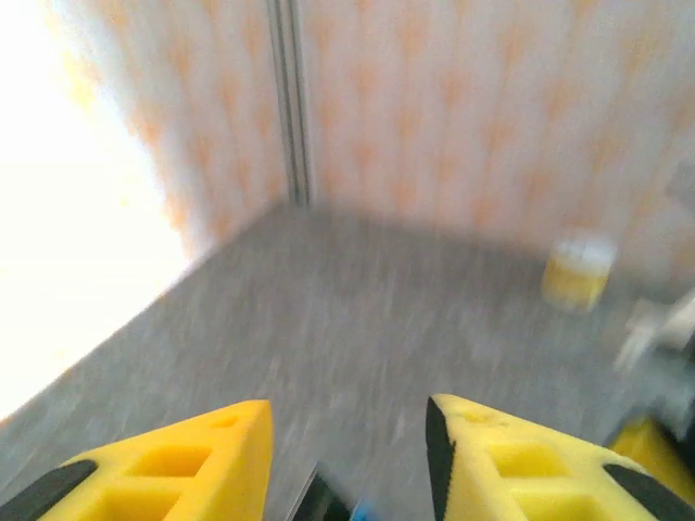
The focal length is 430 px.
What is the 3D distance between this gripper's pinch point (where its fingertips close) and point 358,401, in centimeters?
37.3

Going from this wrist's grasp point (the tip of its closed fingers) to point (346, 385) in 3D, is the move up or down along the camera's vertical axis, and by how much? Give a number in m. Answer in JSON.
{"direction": "down", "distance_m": 0.101}

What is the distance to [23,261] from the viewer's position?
427 mm

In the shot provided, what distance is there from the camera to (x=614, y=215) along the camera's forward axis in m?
0.606

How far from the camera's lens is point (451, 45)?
1.909 ft

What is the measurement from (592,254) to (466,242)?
0.184 m

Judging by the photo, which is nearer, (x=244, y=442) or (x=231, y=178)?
(x=244, y=442)

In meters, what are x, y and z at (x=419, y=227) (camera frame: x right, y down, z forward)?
(0.129, -0.057, 0.714)

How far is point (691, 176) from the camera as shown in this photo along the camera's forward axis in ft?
1.762

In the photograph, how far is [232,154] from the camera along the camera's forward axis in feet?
2.176

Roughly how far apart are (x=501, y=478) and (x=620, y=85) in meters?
0.611

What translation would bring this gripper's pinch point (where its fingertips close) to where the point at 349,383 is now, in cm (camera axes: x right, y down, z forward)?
(0.6, 9.8, 37.2)

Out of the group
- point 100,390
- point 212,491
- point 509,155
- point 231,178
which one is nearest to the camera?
point 212,491

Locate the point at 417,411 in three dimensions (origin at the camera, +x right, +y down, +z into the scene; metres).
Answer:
(0.077, 0.154, 0.436)

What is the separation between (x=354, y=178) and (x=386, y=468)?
0.518 meters

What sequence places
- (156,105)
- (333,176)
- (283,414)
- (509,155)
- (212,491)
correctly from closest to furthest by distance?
1. (212,491)
2. (283,414)
3. (156,105)
4. (509,155)
5. (333,176)

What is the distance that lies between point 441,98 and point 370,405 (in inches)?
17.61

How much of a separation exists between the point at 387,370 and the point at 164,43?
0.465 m

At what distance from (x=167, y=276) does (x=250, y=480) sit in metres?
0.571

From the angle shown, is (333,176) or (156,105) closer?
(156,105)

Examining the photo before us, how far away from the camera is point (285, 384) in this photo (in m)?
0.467

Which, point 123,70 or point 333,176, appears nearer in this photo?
point 123,70

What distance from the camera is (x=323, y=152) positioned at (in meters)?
0.779

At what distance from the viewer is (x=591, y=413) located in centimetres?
42.8

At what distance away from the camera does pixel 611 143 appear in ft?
1.830

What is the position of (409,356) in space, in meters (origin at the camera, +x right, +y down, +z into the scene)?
(0.078, 0.110, 0.494)

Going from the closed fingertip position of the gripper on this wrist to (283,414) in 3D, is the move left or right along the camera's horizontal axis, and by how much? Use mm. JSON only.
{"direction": "left", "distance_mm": 61}
